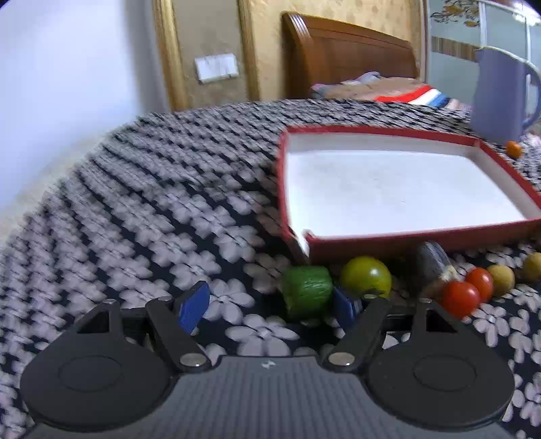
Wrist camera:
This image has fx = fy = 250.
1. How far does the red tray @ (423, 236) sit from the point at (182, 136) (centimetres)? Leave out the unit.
42.3
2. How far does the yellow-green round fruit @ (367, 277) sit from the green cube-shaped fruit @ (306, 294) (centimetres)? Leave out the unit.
3.6
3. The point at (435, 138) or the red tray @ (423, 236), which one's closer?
red tray @ (423, 236)
